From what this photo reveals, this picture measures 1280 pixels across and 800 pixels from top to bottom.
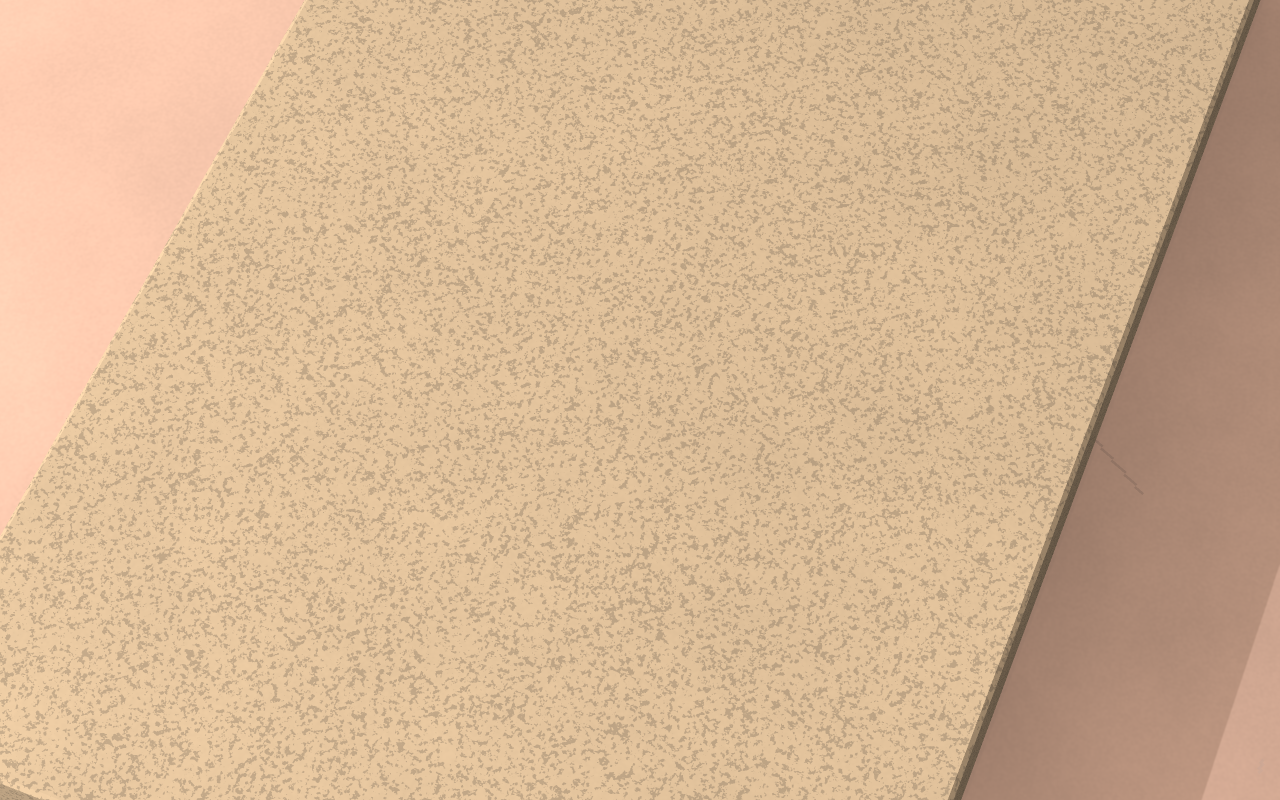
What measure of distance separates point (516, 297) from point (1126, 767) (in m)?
0.13

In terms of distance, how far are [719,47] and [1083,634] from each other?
11.9 cm

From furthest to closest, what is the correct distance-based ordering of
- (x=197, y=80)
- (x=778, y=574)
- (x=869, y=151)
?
(x=197, y=80) → (x=869, y=151) → (x=778, y=574)

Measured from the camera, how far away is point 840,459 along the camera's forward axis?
1.547ft

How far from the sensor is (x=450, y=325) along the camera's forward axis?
1.587ft

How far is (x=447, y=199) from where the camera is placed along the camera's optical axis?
19.51 inches

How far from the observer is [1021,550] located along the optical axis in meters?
0.46

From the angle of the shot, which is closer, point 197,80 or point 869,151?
point 869,151

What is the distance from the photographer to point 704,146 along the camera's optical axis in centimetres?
50.1

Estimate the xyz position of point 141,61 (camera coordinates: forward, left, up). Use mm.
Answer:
(547, 93, 63)

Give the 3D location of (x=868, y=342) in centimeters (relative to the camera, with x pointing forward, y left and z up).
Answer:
(48.2, -3.8, 0.9)

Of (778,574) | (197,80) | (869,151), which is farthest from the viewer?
(197,80)

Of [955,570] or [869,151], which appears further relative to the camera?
[869,151]

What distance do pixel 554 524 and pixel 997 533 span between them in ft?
0.23

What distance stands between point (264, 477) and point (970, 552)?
0.372ft

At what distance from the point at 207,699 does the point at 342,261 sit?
81 millimetres

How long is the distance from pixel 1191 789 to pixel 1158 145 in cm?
11.0

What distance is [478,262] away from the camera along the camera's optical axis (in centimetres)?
49.0

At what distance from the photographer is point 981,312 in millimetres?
485

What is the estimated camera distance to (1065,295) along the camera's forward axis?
0.49 meters

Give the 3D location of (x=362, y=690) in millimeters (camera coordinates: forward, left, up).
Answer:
(452, 43, -45)

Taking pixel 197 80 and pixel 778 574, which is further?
pixel 197 80

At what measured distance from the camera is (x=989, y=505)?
0.47 meters
